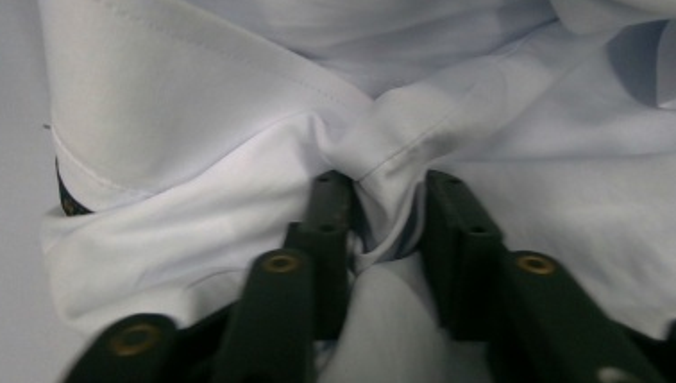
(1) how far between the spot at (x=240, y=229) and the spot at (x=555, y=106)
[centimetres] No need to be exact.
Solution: Straight line: 9 cm.
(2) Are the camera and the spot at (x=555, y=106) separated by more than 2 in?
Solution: yes
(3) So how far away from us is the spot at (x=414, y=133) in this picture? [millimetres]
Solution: The camera is 86 mm from the spot at (x=414, y=133).
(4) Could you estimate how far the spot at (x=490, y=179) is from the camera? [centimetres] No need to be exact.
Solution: About 10 cm.
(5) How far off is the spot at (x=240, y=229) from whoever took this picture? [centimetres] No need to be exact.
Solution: Maybe 9 cm.
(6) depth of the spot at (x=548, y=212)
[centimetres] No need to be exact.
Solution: About 10 cm.
